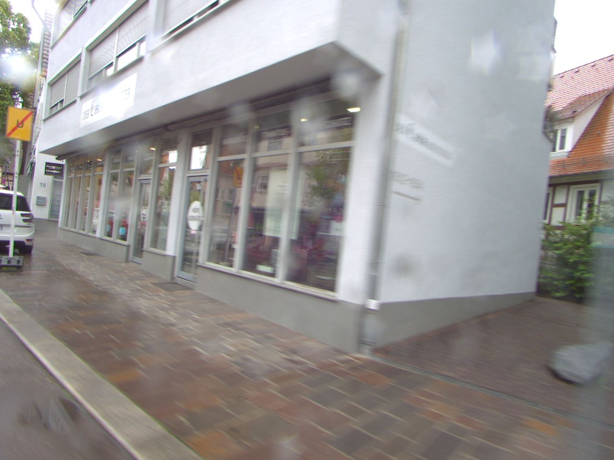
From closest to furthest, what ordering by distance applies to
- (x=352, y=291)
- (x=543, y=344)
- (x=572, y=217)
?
(x=352, y=291), (x=543, y=344), (x=572, y=217)

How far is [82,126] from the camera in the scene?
10715 mm

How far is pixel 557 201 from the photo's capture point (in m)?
14.6

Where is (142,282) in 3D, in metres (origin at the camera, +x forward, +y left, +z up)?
(7.85, 3.43, -1.06)

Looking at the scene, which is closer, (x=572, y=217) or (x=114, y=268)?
(x=114, y=268)

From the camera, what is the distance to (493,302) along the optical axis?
8.33 meters

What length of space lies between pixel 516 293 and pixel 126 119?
10.1m

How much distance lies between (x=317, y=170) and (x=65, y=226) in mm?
11449

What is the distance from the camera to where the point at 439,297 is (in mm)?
6364

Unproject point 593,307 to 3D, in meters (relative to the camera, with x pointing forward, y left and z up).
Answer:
(10.92, -8.21, -2.15)

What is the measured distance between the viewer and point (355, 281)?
480cm

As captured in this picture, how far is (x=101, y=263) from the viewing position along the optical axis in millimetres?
9638

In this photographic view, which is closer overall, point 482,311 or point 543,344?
point 543,344

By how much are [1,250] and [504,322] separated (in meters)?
12.8

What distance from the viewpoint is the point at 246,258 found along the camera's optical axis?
6714 millimetres

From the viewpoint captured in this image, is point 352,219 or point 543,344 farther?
point 543,344

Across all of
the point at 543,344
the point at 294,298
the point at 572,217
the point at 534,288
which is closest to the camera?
the point at 294,298

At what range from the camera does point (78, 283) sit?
280 inches

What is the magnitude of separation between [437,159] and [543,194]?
6634mm

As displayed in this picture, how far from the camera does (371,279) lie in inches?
192

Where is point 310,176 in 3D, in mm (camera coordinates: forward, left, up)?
(11270, -108, 1512)

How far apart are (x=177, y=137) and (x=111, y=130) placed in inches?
72.5

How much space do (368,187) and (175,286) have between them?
4792mm
